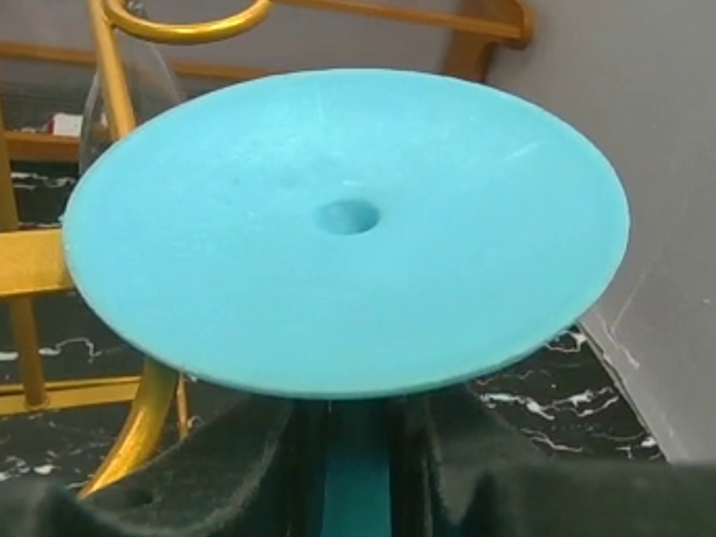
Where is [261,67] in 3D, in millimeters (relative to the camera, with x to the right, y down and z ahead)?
(-95, -200, 817)

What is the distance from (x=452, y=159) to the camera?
0.390 ft

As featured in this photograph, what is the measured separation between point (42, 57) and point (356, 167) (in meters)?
0.731

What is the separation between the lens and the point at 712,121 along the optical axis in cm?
55.0

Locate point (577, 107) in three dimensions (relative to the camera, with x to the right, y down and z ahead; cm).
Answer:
(19.0, -14.0, 69.4)

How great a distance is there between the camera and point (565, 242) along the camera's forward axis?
103 millimetres

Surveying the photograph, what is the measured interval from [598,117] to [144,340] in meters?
0.629

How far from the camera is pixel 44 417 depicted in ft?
1.624

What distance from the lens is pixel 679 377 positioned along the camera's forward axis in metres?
0.579

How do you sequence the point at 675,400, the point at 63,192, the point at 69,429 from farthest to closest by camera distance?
the point at 63,192 → the point at 675,400 → the point at 69,429

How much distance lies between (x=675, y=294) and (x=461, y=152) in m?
0.514

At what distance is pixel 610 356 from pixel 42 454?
1.341 ft

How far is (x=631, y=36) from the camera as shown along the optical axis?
62.7 centimetres

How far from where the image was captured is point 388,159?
120mm

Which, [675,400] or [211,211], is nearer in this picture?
[211,211]

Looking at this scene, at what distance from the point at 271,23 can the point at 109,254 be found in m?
0.724

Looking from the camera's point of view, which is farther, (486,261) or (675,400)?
(675,400)

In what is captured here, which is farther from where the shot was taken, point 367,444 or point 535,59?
point 535,59

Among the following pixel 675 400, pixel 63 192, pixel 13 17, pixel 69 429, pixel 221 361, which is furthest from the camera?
pixel 13 17

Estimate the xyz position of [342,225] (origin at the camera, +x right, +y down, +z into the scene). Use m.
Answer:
(-0.002, -0.006, 0.114)

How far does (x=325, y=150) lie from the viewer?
122 mm

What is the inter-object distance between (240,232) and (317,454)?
1.27 inches

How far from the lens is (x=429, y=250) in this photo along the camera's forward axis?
4.16 inches
